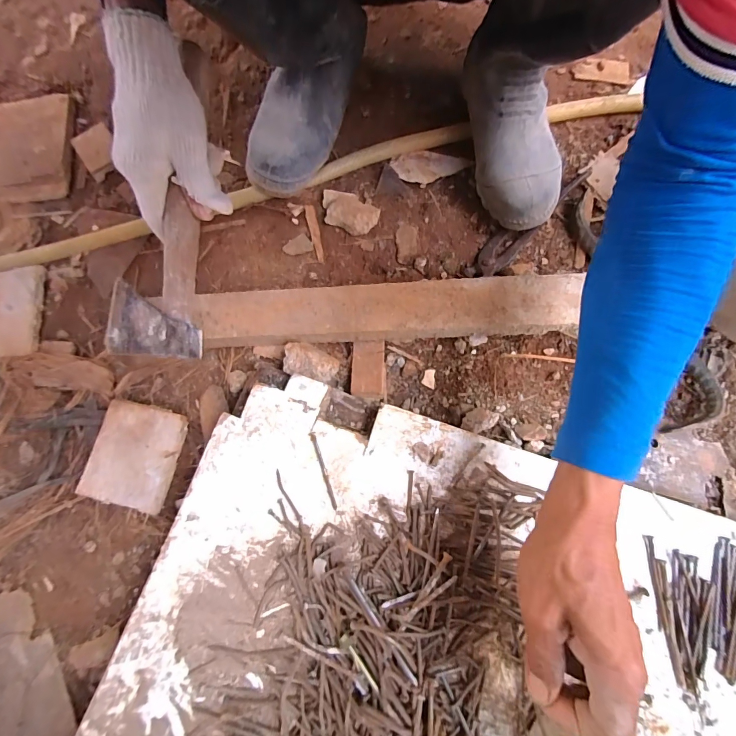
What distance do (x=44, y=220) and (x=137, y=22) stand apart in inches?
12.66

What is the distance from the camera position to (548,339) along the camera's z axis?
432 mm

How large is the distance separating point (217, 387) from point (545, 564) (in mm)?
358

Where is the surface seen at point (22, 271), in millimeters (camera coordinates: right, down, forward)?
(-423, -118, 459)

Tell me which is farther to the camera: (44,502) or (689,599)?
(44,502)

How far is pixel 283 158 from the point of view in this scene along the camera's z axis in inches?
17.20

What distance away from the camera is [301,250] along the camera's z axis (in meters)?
0.46

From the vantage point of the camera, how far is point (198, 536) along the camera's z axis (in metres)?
0.34

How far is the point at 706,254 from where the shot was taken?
224 millimetres

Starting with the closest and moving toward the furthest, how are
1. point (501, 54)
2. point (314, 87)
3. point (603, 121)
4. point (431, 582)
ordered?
point (431, 582) < point (501, 54) < point (314, 87) < point (603, 121)

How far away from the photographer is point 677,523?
0.34 meters

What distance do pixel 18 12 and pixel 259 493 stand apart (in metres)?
0.79

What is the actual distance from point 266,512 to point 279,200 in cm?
37.2

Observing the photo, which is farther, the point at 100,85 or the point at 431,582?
the point at 100,85

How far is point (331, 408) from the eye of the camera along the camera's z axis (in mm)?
398

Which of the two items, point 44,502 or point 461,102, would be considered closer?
point 44,502

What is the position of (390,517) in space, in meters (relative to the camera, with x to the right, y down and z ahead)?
(0.021, 0.139, 0.347)

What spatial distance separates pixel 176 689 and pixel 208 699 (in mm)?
29

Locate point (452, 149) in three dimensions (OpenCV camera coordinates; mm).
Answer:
(111, -287, 491)

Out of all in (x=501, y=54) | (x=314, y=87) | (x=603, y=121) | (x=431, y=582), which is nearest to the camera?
(x=431, y=582)

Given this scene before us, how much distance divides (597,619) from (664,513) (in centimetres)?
19.1

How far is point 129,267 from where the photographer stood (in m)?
0.47

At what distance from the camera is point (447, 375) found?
1.402 feet
